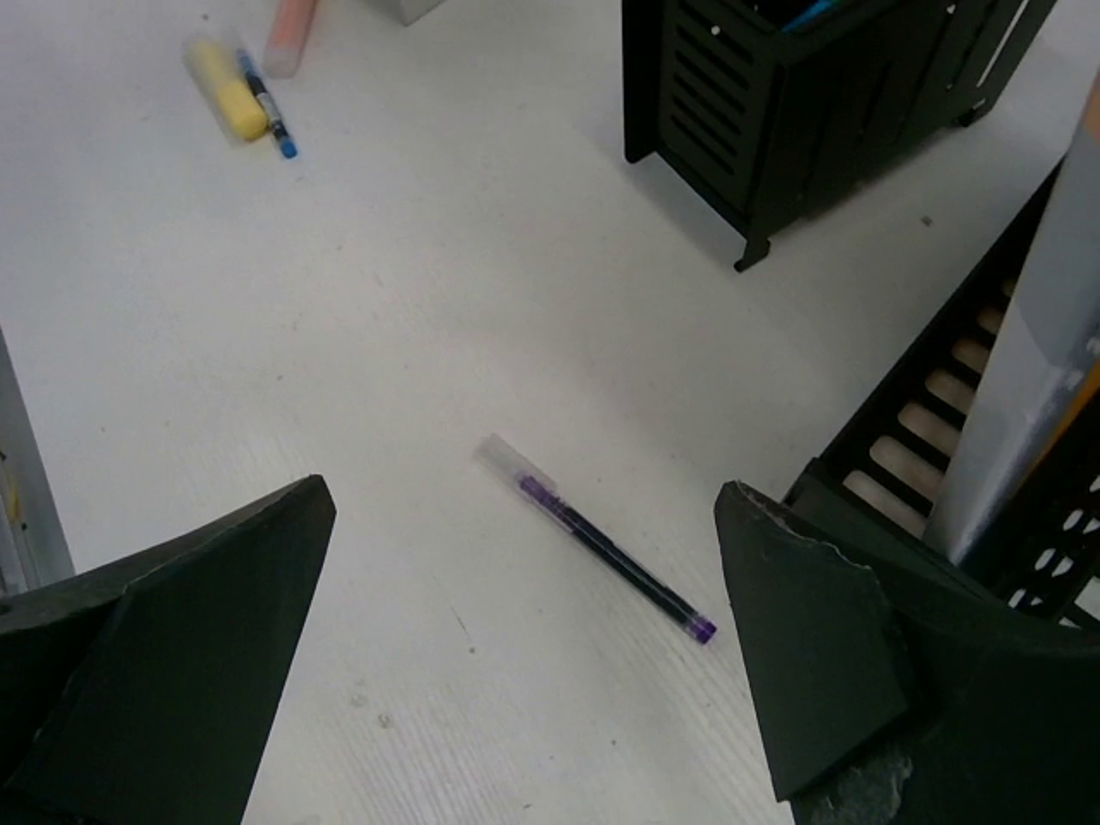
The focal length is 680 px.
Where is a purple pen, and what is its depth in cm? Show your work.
Pixel: (506, 463)
Edge pixels: (484, 441), (709, 638)
Size in pixels = sqrt((709 - 484)^2 + (638 - 441)^2) = 299 px
Real size ≈ 14.2 cm
Distance = focal length * real size / size in pixels = 680 * 14.2 / 299 = 32.3 cm
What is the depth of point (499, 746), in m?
0.286
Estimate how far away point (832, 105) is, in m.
0.286
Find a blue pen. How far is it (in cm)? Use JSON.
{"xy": [250, 73], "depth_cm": 46.8}
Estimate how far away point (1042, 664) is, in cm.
5.3
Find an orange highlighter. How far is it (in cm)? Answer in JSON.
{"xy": [287, 35], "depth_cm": 47.3}
